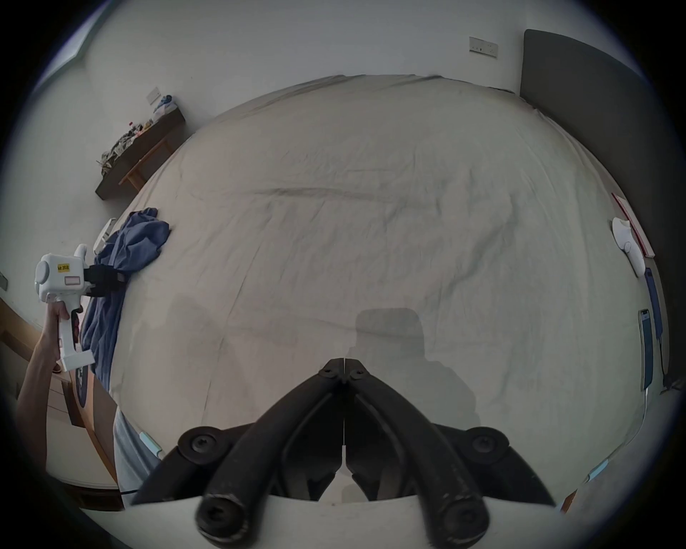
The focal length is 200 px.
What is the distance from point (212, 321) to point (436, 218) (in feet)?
0.927

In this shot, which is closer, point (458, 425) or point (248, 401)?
point (458, 425)

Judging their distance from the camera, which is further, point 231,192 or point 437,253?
point 231,192

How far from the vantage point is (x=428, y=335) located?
15.7 cm

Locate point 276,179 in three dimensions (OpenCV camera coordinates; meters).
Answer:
(-0.111, -0.157, 0.303)

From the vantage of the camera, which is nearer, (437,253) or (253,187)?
(437,253)

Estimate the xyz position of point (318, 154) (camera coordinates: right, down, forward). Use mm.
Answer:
(-44, -212, 319)

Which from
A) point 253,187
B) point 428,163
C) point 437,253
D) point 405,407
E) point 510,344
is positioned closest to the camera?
point 405,407

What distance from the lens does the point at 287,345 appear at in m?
0.174

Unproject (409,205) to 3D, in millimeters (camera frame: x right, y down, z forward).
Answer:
(79, -83, 226)

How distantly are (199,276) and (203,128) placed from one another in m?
1.260

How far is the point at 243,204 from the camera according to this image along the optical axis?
0.287 m

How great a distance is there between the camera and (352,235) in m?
0.219

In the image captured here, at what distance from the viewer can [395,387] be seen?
5.60 inches

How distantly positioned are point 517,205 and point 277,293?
328 mm

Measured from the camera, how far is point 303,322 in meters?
0.181

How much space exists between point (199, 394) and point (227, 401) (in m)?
0.043

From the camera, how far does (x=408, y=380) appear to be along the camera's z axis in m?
0.143

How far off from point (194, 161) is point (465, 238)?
2.550 ft

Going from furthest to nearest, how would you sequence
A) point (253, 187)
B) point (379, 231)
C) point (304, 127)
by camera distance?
point (304, 127), point (253, 187), point (379, 231)

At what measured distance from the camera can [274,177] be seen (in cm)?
30.7

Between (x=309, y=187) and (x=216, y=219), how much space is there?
0.534 ft

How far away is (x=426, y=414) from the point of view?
0.414 feet
